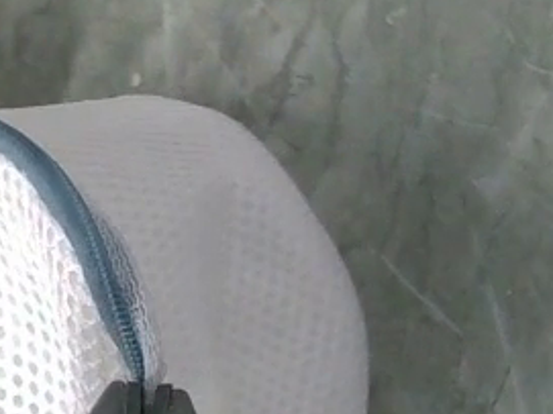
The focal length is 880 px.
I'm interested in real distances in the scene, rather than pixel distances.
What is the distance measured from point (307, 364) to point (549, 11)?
0.117 m

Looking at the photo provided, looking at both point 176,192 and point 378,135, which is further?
point 378,135

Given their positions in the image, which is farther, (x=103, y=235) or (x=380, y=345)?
(x=380, y=345)

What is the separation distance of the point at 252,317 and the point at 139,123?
2.41 inches

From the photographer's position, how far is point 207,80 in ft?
0.940

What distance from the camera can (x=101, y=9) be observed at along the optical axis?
0.996 feet

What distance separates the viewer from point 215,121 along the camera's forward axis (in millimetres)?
247

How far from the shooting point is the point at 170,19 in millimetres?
293

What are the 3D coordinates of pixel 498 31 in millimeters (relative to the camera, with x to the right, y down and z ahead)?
(60, -47, 253)

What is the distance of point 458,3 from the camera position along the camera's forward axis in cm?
25.8

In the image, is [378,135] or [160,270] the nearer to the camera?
[160,270]

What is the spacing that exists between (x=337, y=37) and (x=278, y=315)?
98 millimetres

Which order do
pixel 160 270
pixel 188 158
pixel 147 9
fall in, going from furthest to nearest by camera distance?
pixel 147 9 > pixel 188 158 > pixel 160 270

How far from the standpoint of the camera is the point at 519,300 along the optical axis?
245 millimetres

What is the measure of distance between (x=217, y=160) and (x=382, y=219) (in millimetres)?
60

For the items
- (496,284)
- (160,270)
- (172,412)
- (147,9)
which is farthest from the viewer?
(147,9)

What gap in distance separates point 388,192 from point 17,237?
12.8 cm

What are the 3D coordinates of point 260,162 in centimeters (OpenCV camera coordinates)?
(-0.5, -1.1, 23.6)

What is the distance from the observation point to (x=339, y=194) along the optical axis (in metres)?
0.267

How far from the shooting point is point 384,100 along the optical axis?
26.4cm

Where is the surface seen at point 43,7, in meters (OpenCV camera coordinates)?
(-0.083, -0.070, 0.313)

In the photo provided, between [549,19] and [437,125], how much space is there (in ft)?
0.129

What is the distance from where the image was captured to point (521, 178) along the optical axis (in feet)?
0.812
